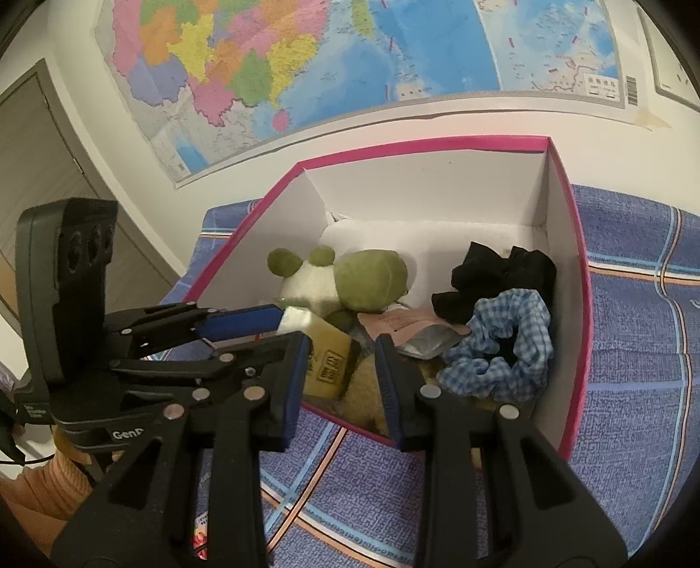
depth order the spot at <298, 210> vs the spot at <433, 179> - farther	The spot at <298, 210>.
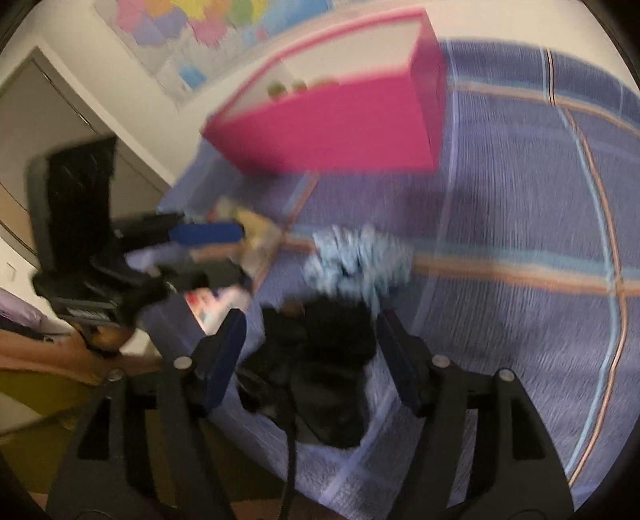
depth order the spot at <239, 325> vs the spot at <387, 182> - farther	The spot at <387, 182>.
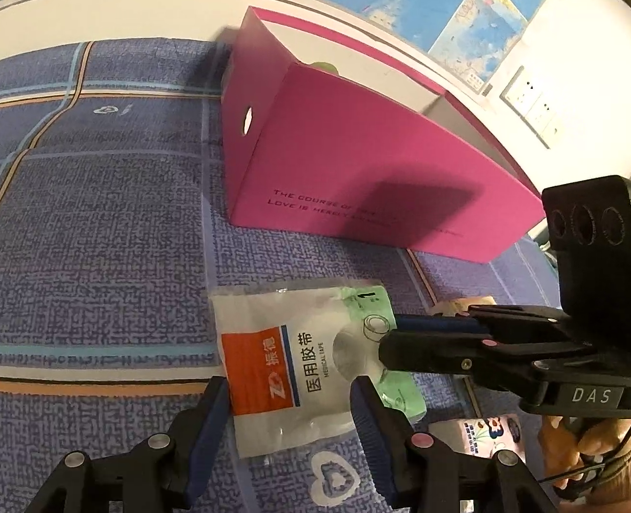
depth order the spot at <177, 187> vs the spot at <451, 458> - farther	The spot at <177, 187>.
